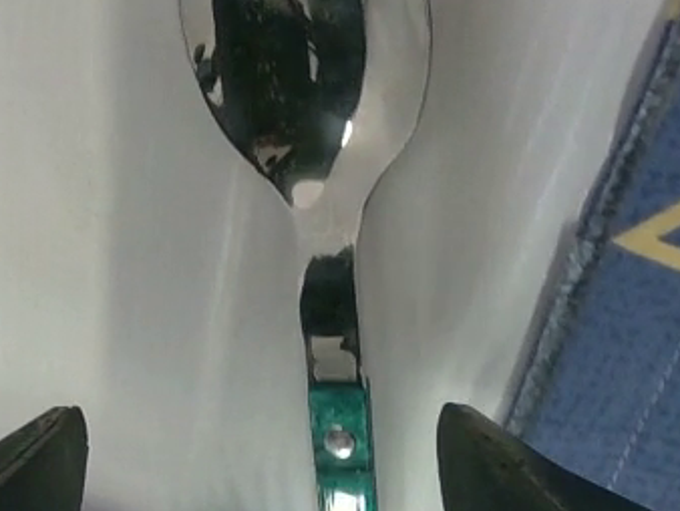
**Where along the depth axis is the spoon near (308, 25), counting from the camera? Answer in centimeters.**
12.1 centimeters.

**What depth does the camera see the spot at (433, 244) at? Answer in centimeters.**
15.2 centimeters.

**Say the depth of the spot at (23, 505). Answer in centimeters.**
10.4 centimeters.

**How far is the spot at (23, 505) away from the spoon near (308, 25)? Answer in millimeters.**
82 millimeters.

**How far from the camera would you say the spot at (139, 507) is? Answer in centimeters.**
18.5 centimeters.

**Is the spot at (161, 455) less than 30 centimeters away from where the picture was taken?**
Yes.

